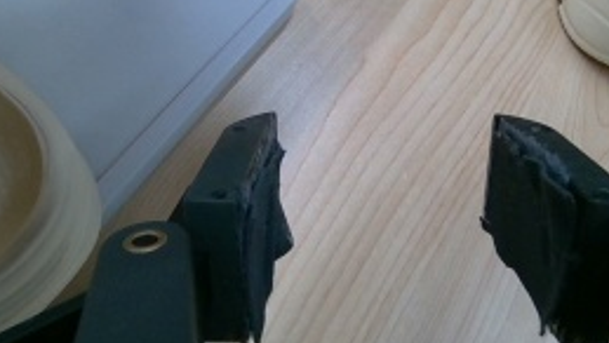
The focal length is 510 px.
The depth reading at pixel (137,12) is 233 millimetres.
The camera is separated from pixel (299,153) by 232 millimetres.
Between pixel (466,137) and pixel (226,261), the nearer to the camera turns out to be pixel (226,261).
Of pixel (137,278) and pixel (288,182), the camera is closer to pixel (137,278).
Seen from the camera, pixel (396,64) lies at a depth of 263 millimetres.
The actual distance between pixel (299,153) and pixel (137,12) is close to 98 millimetres.
